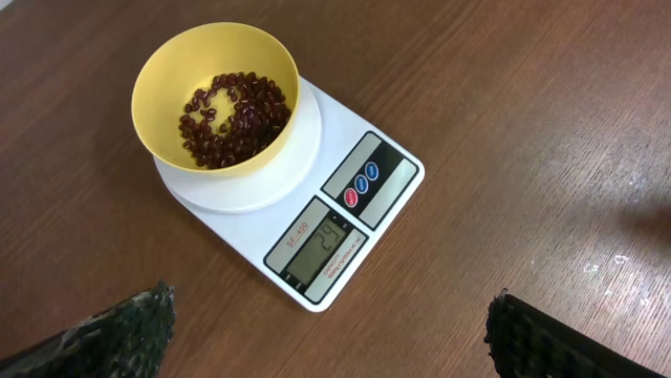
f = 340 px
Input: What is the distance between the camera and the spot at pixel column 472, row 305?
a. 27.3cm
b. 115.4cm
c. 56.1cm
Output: a.
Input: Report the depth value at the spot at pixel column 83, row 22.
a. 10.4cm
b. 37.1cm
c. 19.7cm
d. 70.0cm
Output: b.
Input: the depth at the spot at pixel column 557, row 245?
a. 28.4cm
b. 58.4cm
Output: a.
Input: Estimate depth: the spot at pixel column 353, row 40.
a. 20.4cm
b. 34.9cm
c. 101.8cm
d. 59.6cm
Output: b.
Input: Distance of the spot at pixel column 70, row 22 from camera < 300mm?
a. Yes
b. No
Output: b.
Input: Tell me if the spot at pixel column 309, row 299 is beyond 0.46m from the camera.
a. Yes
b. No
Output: b.
